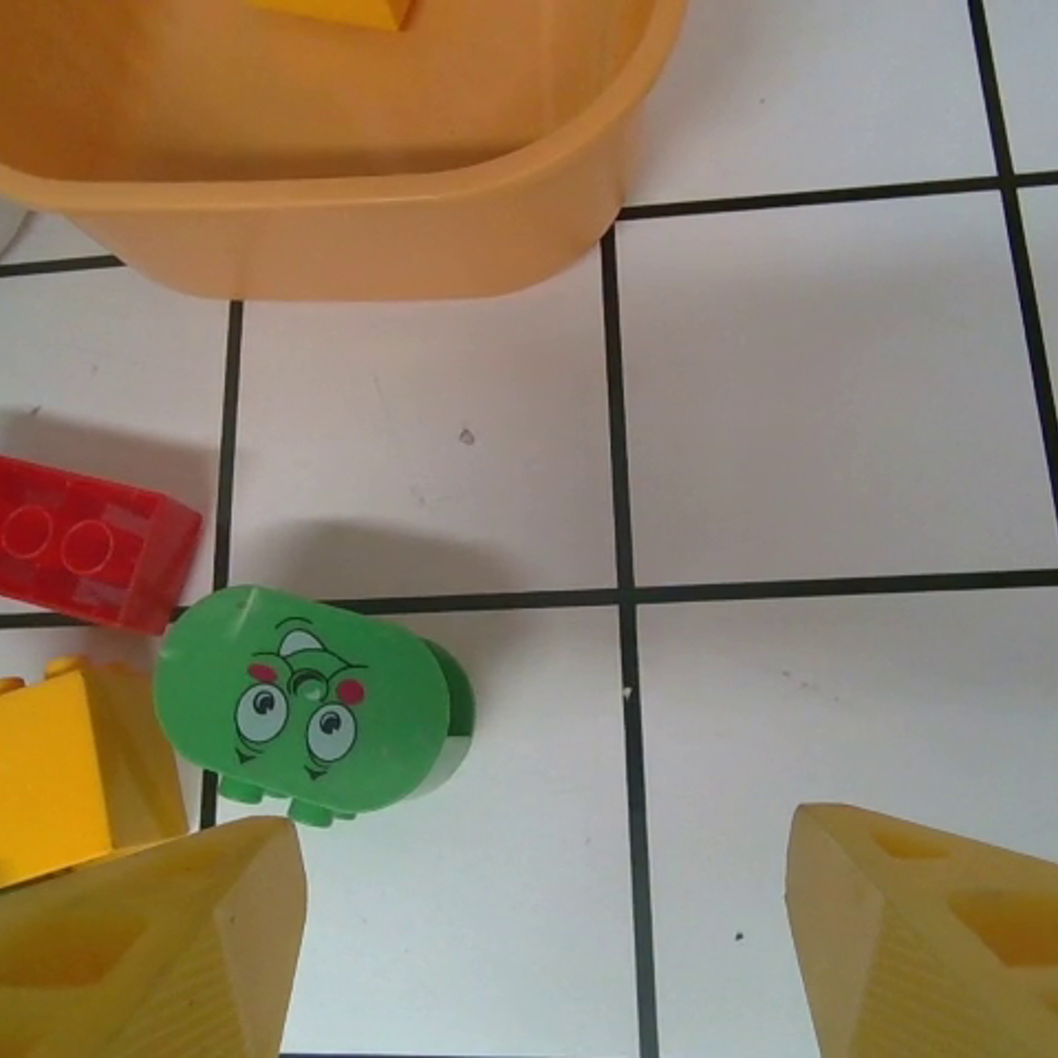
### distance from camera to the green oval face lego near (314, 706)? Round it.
about 17 cm

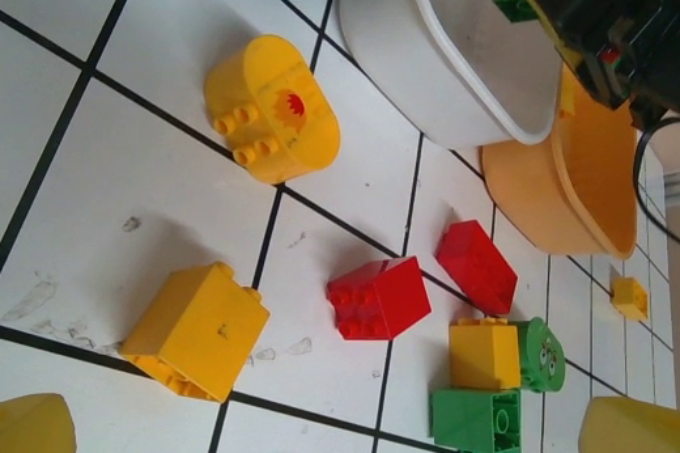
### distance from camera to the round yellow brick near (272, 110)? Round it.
about 22 cm

